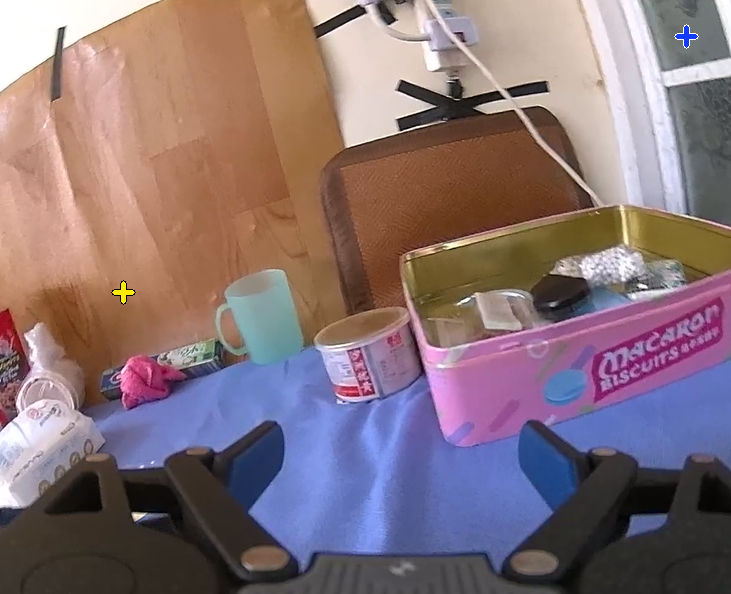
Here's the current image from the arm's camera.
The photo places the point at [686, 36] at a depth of 393 millimeters.
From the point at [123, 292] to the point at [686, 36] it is 834 millimeters.
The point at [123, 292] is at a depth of 592 millimeters.
